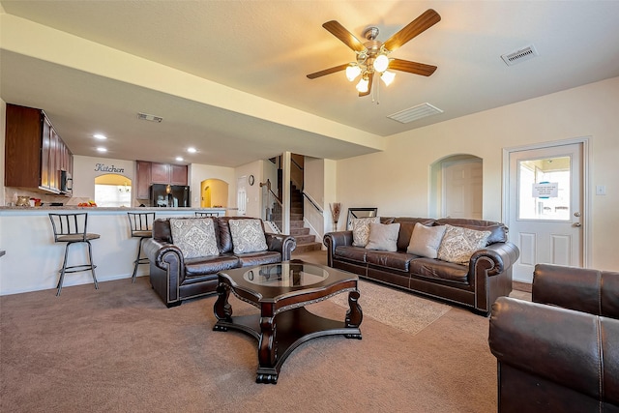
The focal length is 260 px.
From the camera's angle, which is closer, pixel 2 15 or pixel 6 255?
pixel 2 15

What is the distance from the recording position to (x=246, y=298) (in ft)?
6.09

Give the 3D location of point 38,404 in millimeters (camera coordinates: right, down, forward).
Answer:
(-1488, 1088, 1417)

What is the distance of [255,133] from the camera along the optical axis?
14.7 ft

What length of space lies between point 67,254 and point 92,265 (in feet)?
1.03

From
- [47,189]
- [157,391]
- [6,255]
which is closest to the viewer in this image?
[157,391]

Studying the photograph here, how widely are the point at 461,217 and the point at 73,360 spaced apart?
5.43 metres

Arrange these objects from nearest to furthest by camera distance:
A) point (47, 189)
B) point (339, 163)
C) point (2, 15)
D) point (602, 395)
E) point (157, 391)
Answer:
point (602, 395) < point (157, 391) < point (2, 15) < point (47, 189) < point (339, 163)

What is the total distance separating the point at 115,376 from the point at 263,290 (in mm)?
1053

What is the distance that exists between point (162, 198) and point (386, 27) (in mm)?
7347

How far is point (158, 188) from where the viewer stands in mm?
7508

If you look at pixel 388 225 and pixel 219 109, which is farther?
pixel 388 225

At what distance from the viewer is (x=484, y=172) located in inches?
163

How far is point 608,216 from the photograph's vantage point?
310cm

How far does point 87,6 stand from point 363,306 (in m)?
3.63

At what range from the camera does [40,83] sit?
2707mm

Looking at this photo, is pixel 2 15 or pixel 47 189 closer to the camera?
pixel 2 15

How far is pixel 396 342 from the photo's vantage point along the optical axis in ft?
6.91

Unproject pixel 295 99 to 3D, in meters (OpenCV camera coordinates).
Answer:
(-0.20, -1.51, 3.64)

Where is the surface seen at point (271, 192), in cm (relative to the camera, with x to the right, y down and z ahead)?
(-111, -39, 752)

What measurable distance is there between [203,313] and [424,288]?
8.24 ft

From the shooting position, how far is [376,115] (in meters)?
4.24

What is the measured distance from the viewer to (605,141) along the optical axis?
3119 mm
